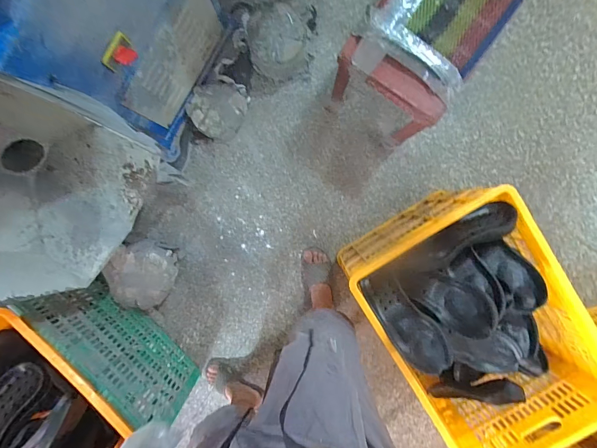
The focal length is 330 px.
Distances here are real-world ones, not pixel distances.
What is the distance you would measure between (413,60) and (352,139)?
49.7 centimetres

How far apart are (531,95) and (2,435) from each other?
6.177 feet

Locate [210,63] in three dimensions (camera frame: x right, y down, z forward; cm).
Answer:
(-31.9, -58.3, 121.2)

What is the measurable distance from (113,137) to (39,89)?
0.294 m

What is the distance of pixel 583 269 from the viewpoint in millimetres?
1244

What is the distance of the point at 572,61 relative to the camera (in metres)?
1.182

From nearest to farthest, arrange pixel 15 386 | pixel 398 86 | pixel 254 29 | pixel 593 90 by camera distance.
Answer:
pixel 398 86
pixel 15 386
pixel 254 29
pixel 593 90

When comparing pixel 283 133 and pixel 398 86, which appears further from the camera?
pixel 283 133

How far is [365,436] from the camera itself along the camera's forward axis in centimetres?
47.3

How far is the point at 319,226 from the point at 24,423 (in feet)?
3.346

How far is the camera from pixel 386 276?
0.883 metres

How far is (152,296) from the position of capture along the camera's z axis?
115.0 cm

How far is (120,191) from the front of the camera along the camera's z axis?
895mm

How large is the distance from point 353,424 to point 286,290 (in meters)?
0.812

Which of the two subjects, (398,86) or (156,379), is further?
(156,379)

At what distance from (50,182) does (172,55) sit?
501 millimetres

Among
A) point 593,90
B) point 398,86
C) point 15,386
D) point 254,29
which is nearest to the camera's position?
point 398,86

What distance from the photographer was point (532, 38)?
3.857 feet

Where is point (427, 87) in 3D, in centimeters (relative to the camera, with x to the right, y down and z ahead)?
(29.6, -31.4, 76.4)

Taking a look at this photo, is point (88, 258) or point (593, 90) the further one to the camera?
point (593, 90)

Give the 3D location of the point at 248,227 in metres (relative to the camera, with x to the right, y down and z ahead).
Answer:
(-0.191, 0.015, 1.269)

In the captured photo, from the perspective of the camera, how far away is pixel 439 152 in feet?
4.003

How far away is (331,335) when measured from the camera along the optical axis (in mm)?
756
